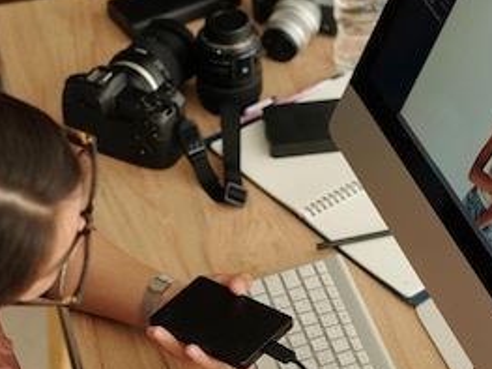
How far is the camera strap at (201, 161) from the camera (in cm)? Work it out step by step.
Edges: (228, 106), (237, 207)
Actual span parallel to the image plane ≈ 11.8 cm
Span in pixels = √((237 − 228)² + (207 − 106)²) = 101 px
Focal length ≈ 1300 px
Distance = focal length × actual span ÷ span in pixels = 1300 × 11.8 ÷ 101 = 151.9 cm
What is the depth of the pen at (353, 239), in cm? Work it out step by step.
Edges: (317, 247), (390, 233)
Actual span parallel to the image plane ≈ 8.3 cm
Span in pixels = √((390 − 317)² + (247 − 233)²) = 74 px
Distance = focal length × actual span ÷ span in pixels = 1300 × 8.3 ÷ 74 = 145.8 cm
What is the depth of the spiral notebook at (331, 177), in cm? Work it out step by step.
Edges: (332, 77), (416, 304)
Actual span parallel to the image plane ≈ 27.8 cm
Span in pixels = √((416 − 332)² + (304 − 77)²) = 242 px
Distance = focal length × actual span ÷ span in pixels = 1300 × 27.8 ÷ 242 = 149.3 cm
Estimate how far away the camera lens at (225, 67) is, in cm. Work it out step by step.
Edges: (217, 10), (219, 113)
Actual span parallel to the image plane ≈ 12.6 cm
Span in pixels = √((219 − 217)² + (113 − 10)²) = 103 px
Distance = focal length × actual span ÷ span in pixels = 1300 × 12.6 ÷ 103 = 159.0 cm
